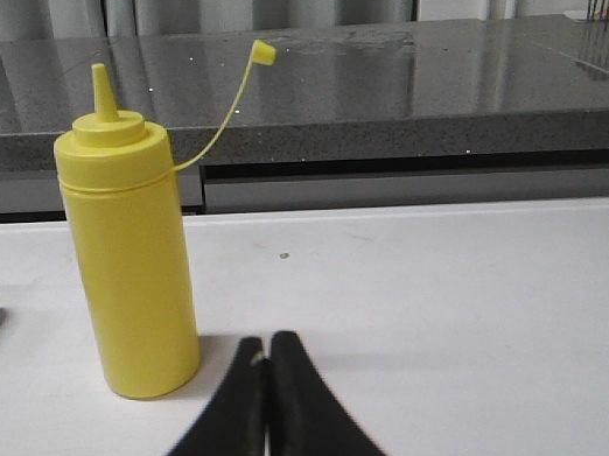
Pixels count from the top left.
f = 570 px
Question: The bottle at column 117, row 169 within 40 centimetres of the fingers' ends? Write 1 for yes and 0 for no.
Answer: 1

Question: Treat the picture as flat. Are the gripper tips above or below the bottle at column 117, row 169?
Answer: below

